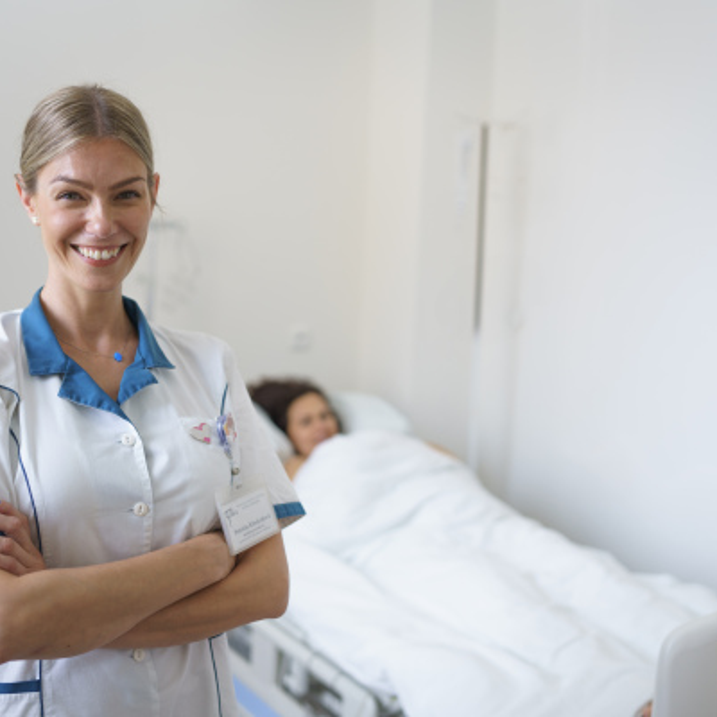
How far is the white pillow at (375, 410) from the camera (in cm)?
329.7
